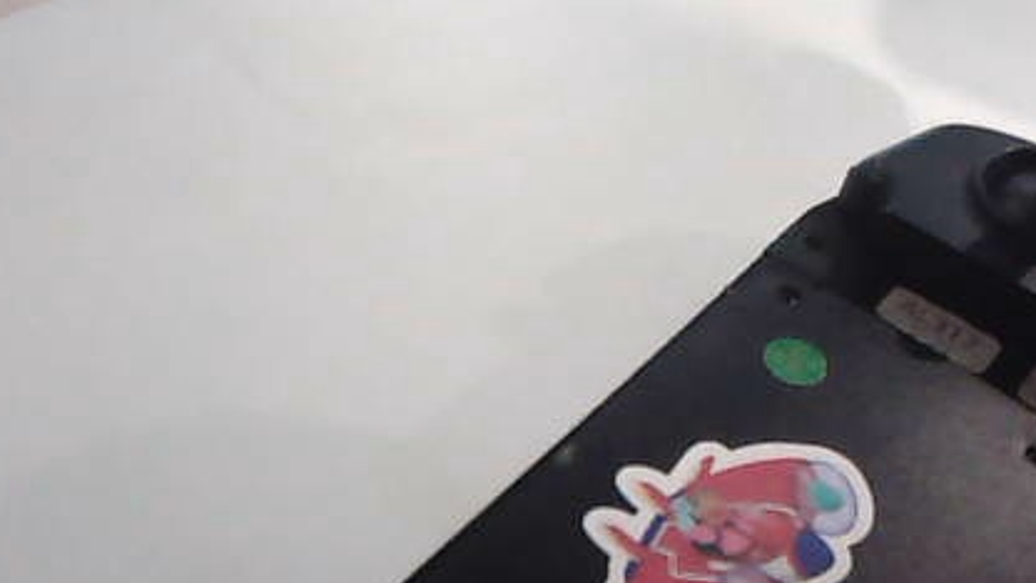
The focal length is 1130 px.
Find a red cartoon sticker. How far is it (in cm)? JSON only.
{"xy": [723, 549], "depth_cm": 15.9}
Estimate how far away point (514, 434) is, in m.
0.196
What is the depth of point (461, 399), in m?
0.198
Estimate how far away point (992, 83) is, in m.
0.289
